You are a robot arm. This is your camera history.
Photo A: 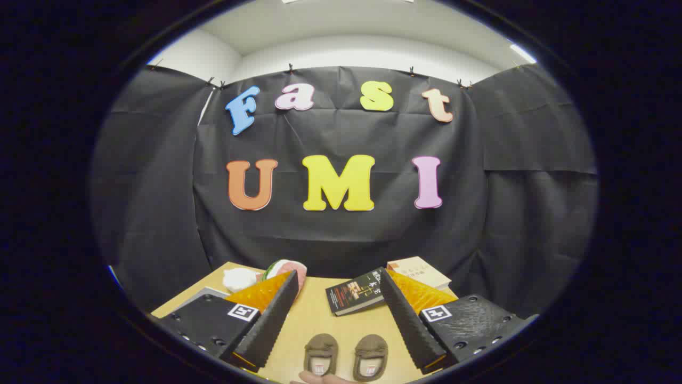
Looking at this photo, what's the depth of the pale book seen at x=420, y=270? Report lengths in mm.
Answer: 571
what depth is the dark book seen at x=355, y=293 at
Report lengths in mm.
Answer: 529
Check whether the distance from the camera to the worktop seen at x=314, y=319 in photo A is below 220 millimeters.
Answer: No
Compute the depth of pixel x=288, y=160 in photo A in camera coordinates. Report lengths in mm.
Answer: 830
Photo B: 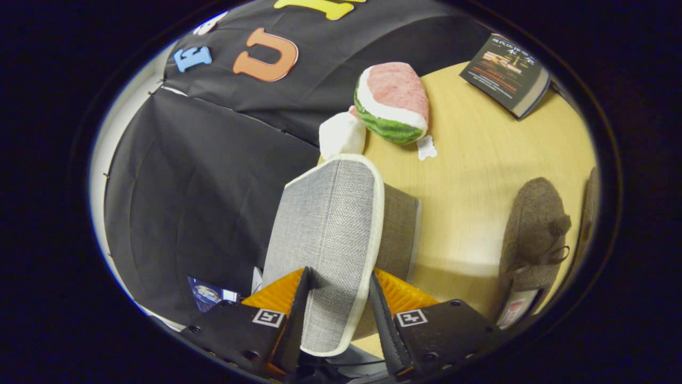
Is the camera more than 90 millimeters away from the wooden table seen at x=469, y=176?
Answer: Yes
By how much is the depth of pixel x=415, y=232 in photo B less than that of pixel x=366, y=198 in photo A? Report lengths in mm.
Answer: 583
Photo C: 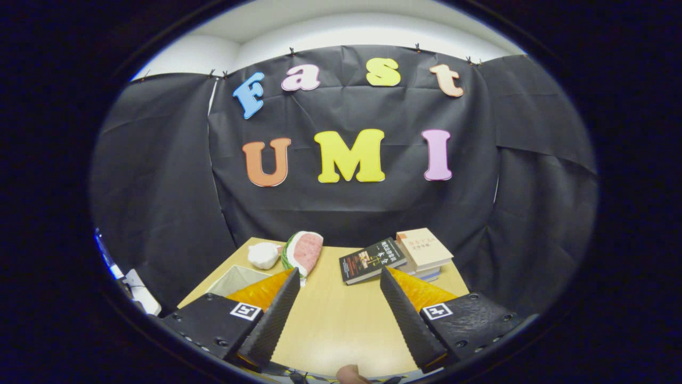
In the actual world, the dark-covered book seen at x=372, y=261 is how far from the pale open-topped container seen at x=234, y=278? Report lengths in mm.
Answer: 549
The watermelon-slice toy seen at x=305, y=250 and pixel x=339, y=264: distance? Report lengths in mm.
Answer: 189
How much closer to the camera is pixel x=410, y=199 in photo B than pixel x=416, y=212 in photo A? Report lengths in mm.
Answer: 577
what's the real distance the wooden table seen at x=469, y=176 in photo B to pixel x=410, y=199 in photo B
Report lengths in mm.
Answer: 105
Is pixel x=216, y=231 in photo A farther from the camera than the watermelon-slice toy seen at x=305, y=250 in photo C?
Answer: Yes
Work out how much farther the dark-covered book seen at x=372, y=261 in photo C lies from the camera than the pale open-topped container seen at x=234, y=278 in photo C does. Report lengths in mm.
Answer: 181
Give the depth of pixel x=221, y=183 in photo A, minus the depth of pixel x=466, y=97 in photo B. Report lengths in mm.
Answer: 596
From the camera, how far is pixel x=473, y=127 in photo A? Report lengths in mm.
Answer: 787
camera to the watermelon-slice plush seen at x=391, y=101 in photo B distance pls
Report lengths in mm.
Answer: 254
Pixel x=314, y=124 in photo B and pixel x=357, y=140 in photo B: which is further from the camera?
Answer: pixel x=314, y=124 in photo B
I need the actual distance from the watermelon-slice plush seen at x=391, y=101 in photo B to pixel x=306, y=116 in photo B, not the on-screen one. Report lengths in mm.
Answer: 670
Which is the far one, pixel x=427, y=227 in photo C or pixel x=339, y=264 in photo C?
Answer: pixel x=427, y=227 in photo C
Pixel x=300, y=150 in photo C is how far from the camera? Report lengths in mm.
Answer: 869
